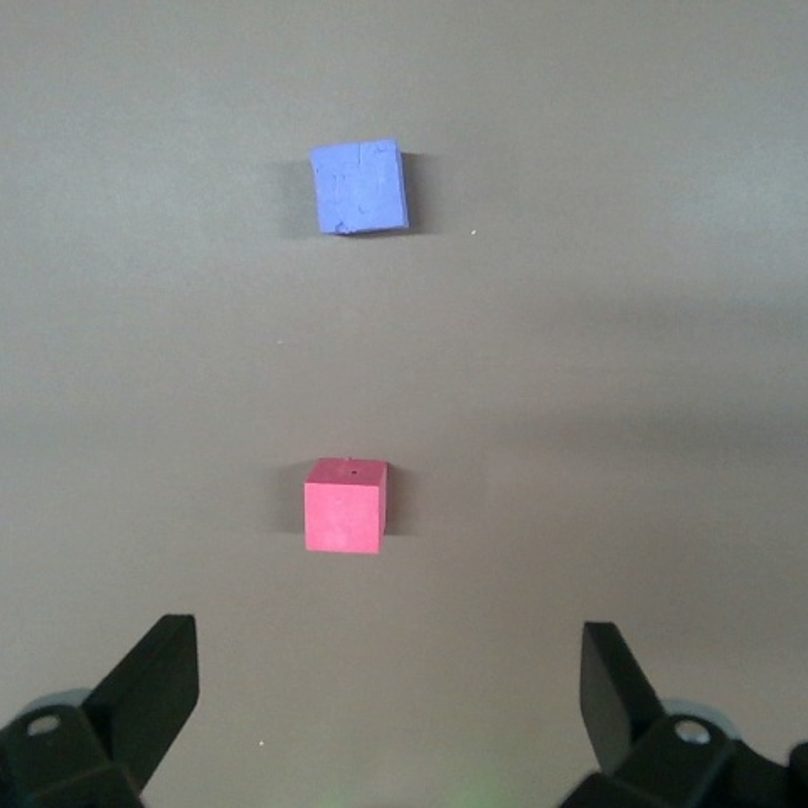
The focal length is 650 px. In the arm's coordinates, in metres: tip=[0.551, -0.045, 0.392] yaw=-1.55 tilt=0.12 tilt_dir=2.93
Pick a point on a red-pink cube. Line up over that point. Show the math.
Red-pink cube: at (345, 507)
Going straight down, the gripper lands at: (432, 387)
Offset right in the picture ~ -0.069 m
Offset up in the picture ~ -0.087 m
Picture right, in the arm's axes = (cos(yaw), sin(yaw)) = (cos(-1.55), sin(-1.55)) = (0.021, -1.000)
Picture up, in the arm's axes = (-sin(yaw), cos(yaw)) = (1.000, 0.021)
Move = offset right * picture right + offset up * picture up = -0.069 * (0.021, -1.000) + (-0.087) * (1.000, 0.021) = (-0.088, 0.067) m
Goal = tip + move = (0.551, -0.045) + (-0.088, 0.067) = (0.463, 0.022) m
Distance to move = sqrt((-0.088)**2 + 0.067**2) = 0.111 m
Lined up already (within 0.02 m)? 0.111 >= 0.02, so no
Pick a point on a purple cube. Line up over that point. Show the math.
Purple cube: at (361, 187)
Going straight down, the gripper lands at: (432, 387)
Offset right in the picture ~ -0.047 m
Offset up in the picture ~ 0.155 m
Picture right, in the arm's axes = (cos(yaw), sin(yaw)) = (cos(-1.55), sin(-1.55)) = (0.021, -1.000)
Picture up, in the arm's axes = (-sin(yaw), cos(yaw)) = (1.000, 0.021)
Move = offset right * picture right + offset up * picture up = -0.047 * (0.021, -1.000) + 0.155 * (1.000, 0.021) = (0.154, 0.050) m
Goal = tip + move = (0.551, -0.045) + (0.154, 0.050) = (0.705, 0.005) m
Distance to move = sqrt(0.154**2 + 0.050**2) = 0.162 m
Lined up already (within 0.02 m)? 0.162 >= 0.02, so no
